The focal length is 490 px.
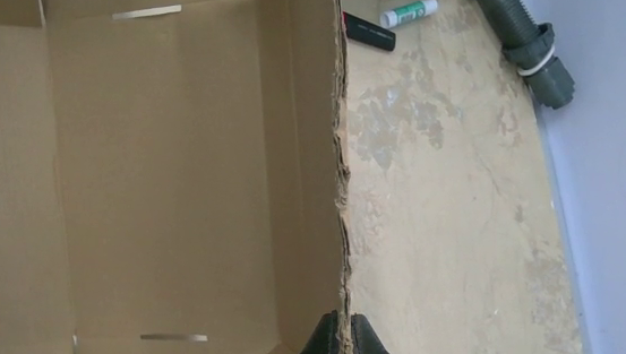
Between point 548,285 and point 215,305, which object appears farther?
point 548,285

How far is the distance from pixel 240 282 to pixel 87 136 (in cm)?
16.9

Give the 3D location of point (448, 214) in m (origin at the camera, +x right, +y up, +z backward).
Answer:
(0.168, -0.046, -0.596)

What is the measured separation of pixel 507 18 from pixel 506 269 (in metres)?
0.334

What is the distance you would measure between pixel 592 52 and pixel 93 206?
0.631 meters

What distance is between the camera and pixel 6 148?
0.411 metres

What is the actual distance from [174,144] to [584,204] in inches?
22.29

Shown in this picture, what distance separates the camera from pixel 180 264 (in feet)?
1.296

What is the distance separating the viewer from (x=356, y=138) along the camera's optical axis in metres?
0.565

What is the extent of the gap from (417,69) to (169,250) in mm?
384

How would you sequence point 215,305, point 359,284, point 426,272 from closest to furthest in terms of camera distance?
point 215,305, point 359,284, point 426,272

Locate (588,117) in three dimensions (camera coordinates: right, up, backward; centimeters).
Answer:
(38.0, 8.3, -65.6)

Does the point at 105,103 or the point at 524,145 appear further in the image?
the point at 524,145

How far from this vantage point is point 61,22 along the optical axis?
16.25 inches

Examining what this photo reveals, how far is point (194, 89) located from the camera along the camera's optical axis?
0.391 metres

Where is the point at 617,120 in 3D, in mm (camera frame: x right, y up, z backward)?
(400, 75, -619)

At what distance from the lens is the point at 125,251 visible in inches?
15.92

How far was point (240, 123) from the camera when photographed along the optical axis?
0.386 m

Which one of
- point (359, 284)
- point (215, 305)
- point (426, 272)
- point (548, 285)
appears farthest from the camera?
point (548, 285)

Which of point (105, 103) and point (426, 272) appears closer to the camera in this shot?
point (105, 103)

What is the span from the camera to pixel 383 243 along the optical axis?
55.2 cm

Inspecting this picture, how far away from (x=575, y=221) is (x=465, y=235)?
0.202m

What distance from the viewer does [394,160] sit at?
0.581m
